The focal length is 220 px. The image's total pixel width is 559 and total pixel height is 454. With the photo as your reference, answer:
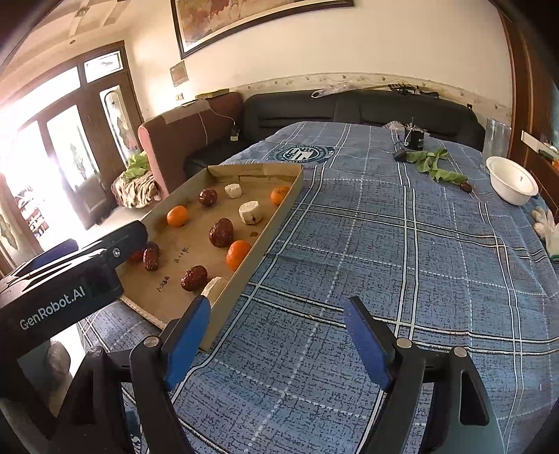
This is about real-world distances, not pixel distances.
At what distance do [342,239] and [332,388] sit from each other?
6.64 inches

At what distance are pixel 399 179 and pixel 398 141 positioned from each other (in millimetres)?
273

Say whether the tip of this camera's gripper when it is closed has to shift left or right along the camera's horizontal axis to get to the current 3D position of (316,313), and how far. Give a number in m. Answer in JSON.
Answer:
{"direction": "right", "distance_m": 0.036}

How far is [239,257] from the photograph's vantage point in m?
0.22

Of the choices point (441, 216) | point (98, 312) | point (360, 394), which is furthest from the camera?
point (441, 216)

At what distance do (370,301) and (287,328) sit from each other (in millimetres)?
81

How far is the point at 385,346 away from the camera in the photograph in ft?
0.22

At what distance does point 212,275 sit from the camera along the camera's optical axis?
23.0 centimetres

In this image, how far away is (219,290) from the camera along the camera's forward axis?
18.7 centimetres

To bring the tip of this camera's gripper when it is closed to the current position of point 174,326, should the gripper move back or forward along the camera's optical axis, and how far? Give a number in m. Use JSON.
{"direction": "back", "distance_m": 0.049}

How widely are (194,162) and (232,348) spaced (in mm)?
1512

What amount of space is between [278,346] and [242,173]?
316 millimetres

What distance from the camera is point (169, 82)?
75.81 inches

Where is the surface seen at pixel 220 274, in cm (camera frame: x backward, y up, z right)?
(-23.0, -3.7, -6.1)

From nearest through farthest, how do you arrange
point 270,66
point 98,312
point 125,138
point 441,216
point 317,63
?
1. point 98,312
2. point 441,216
3. point 317,63
4. point 270,66
5. point 125,138

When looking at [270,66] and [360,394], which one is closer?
[360,394]

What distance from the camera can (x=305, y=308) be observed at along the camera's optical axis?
19.0cm

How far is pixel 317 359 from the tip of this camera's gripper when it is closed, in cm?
7.0

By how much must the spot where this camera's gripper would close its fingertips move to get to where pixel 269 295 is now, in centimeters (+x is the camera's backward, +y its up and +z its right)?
(-7.8, -1.7, -0.7)

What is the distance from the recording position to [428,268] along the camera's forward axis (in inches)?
7.58

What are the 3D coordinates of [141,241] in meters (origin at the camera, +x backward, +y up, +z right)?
(-0.116, -0.001, -0.085)

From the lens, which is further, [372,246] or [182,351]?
[372,246]

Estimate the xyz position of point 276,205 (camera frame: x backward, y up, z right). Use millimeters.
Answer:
(-315, 52, 1)

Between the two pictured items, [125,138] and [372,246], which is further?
[125,138]

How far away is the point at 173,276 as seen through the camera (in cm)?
23.8

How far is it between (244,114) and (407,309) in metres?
1.83

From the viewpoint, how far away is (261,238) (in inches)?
8.70
